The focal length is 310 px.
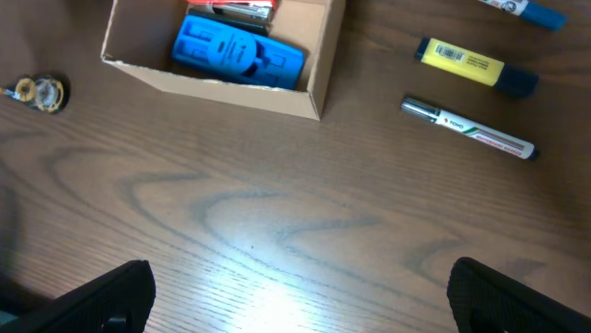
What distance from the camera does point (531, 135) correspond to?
0.31m

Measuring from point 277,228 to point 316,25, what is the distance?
229 millimetres

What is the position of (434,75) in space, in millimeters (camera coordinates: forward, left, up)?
(328, -147, 95)

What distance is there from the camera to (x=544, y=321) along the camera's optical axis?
60mm

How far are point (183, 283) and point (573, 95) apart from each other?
1.483 feet

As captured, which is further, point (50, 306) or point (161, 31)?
point (161, 31)

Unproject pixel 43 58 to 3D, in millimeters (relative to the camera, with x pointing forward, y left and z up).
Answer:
(398, 321, 137)

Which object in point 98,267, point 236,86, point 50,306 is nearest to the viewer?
point 50,306

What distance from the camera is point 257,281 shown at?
1.110 ft

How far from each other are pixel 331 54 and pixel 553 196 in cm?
26.1

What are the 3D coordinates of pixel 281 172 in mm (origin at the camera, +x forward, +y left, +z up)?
(343, 15, -7)

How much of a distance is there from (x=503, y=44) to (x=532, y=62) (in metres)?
0.03

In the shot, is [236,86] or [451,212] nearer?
[236,86]

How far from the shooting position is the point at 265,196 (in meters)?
0.34

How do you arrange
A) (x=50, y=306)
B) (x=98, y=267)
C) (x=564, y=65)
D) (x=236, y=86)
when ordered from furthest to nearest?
(x=98, y=267) → (x=564, y=65) → (x=236, y=86) → (x=50, y=306)

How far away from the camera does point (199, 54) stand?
0.34m

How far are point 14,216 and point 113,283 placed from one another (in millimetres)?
434

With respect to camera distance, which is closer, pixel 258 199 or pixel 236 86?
pixel 236 86

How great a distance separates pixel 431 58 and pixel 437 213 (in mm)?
158

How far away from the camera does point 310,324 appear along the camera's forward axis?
12.88 inches

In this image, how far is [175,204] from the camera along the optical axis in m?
0.36

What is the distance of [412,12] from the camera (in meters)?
0.34

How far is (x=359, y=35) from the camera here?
0.34m
